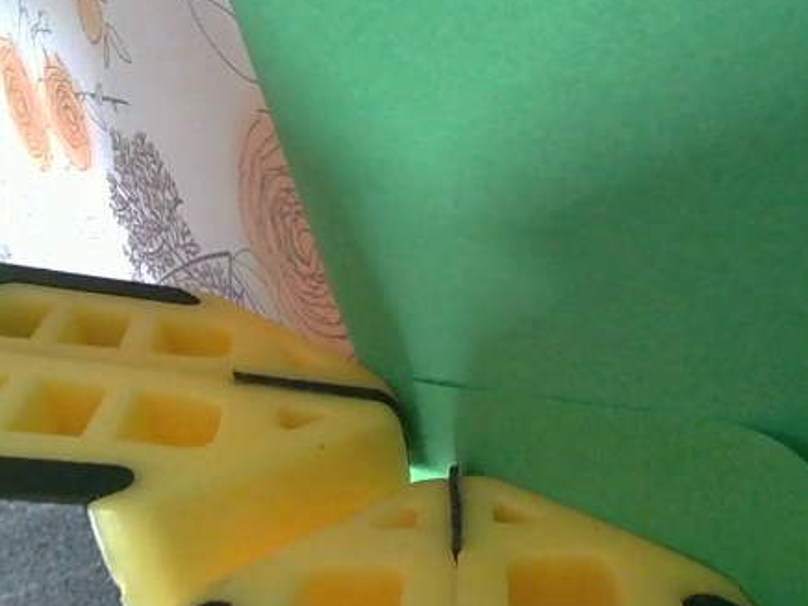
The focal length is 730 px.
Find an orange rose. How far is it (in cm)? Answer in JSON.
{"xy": [28, 119], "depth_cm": 20.4}
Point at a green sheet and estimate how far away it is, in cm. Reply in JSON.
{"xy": [651, 86], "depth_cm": 5.7}
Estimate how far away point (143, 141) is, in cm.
14.2
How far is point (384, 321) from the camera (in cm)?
9.4
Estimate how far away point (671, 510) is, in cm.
6.9
